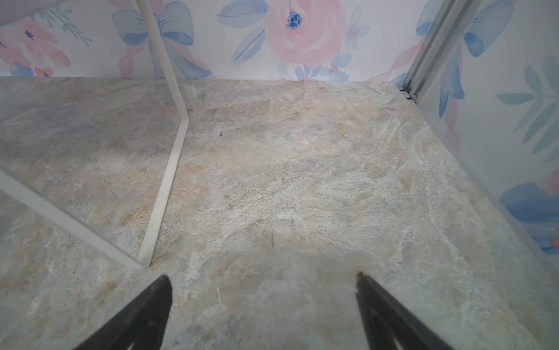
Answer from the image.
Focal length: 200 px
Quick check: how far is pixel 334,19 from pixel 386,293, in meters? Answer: 0.41 meters
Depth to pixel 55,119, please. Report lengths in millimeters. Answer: 303 millimeters
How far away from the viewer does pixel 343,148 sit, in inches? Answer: 10 inches
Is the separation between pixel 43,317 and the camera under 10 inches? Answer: yes
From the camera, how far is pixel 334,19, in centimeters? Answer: 34 centimeters
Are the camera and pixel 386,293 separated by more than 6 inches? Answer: no
